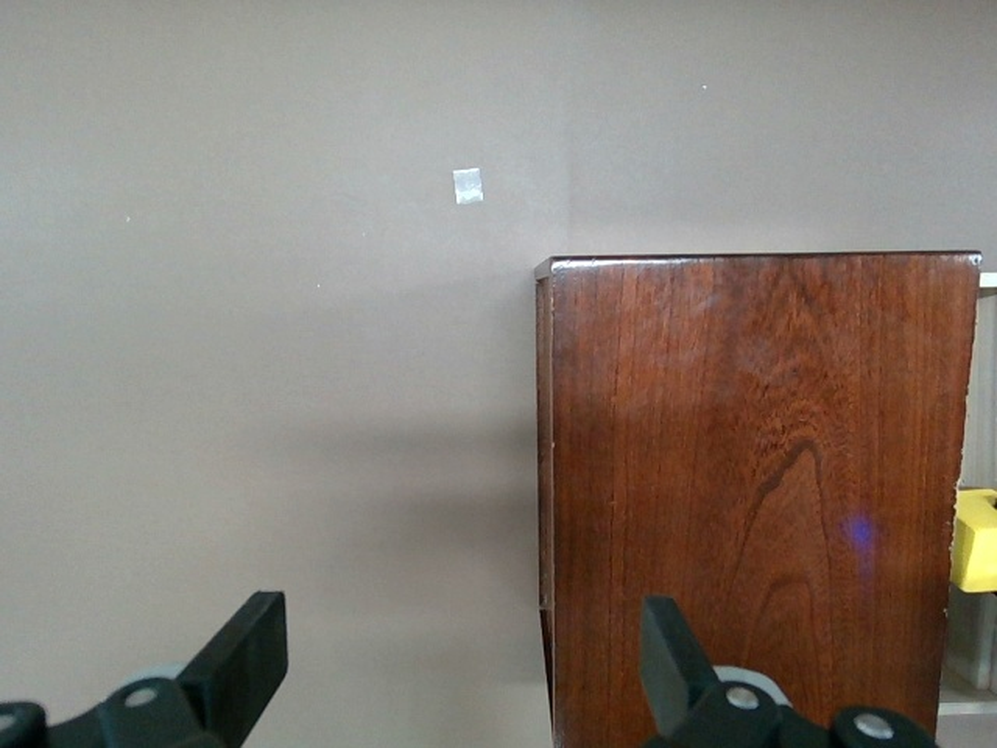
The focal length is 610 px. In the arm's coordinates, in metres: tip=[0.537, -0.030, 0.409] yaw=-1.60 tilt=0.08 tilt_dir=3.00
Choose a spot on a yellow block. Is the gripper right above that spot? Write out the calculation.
Yellow block: at (974, 549)
Going straight down, the gripper lands at: (496, 371)
Gap right in the image ≈ 0.330 m
Gap up in the image ≈ -0.102 m
Image right, in the arm's axes = (cos(yaw), sin(yaw)) = (cos(-1.60), sin(-1.60)) = (-0.029, -1.000)
Image up, in the arm's axes = (-sin(yaw), cos(yaw)) = (1.000, -0.029)
Move = gap right · image right + gap up · image up = 0.330 · (-0.029, -1.000) + (-0.102) · (1.000, -0.029) = (-0.112, -0.327) m
Target = tip + move = (0.537, -0.030) + (-0.112, -0.327) = (0.425, -0.357) m
Distance to move = √((-0.112)² + (-0.327)²) = 0.346 m
Lined up (within 0.02 m)? 0.346 ≥ 0.02, so no
